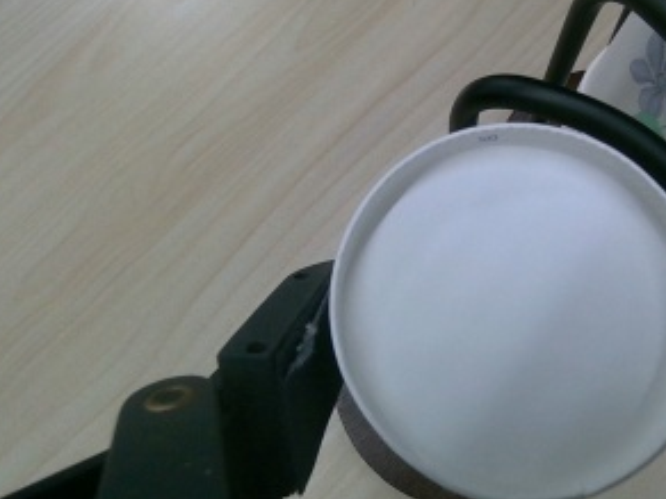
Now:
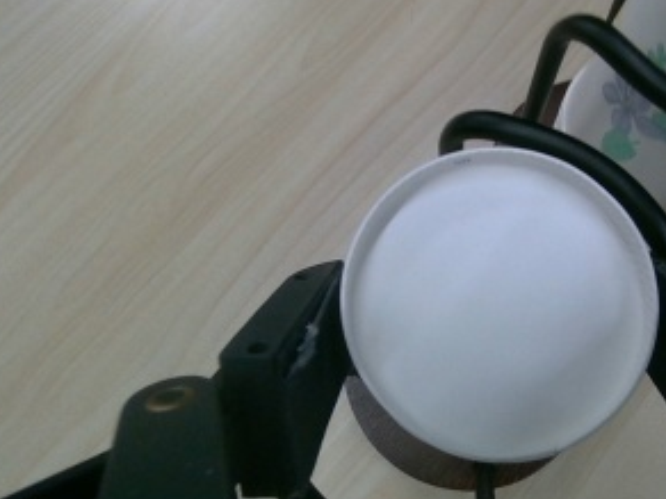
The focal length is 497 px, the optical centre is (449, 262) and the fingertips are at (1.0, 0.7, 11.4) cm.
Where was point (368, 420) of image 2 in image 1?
[357, 430]
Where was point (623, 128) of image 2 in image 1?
[653, 111]
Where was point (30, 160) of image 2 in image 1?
out of view
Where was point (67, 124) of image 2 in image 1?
[38, 100]
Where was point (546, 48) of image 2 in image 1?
[573, 13]
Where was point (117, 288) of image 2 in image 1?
[86, 279]
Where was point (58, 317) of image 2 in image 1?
[18, 310]
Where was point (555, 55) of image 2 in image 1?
[583, 22]
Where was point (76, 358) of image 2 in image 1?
[36, 356]
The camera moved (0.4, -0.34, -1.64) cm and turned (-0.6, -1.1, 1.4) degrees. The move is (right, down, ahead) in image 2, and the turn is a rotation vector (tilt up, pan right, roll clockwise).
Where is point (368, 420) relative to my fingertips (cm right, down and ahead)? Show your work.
Same point in image 1: (357, 430)
Lens distortion: small
Corrected for the turn = (357, 430) rotated by (0.6, 1.1, -1.4) degrees = (371, 426)
Shift in y = 426 − 420 = 6 px, too small to triangulate
Estimated depth ≈ 20.6 cm
Right of the camera = (x − centre x) × depth / focal length = (368 − 449) × 20.6 / 497 = -3.4 cm
Down from the camera = (y − centre y) × depth / focal length = (420 − 262) × 20.6 / 497 = 6.5 cm
Offset = (right, down, depth) − fingertips = (-3.4, 6.5, 20.6) − (1.0, 0.7, 11.4) = (-4.4, 5.8, 9.2) cm
Between the fingers? no
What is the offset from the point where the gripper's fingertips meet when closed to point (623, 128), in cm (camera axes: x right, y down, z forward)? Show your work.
Same point in image 1: (653, 111)
Lens distortion: small
Corrected for the turn = (653, 111) rotated by (0.6, 1.1, -1.4) degrees = (661, 99)
Shift in x = 661 − 623 = 38 px
Pixels from centre = 661 − 449 = 212 px
Depth = (focal length × move right − pixels from centre × move ahead) / shift = (497 × 0.4 − 212 × (-1.64)) / 38 = (198.8 − (-347.68)) / 38 = 546.48 / 38 = 14.4 cm
Right of the camera = (x − centre x) × depth / focal length = (623 − 449) × 14.4 / 497 = 5.0 cm
Down from the camera = (y − centre y) × depth / focal length = (128 − 262) × 14.4 / 497 = -3.9 cm
Offset = (right, down, depth) − fingertips = (5.0, -3.9, 14.4) − (1.0, 0.7, 11.4) = (4.0, -4.6, 3.0) cm
Between the fingers? no
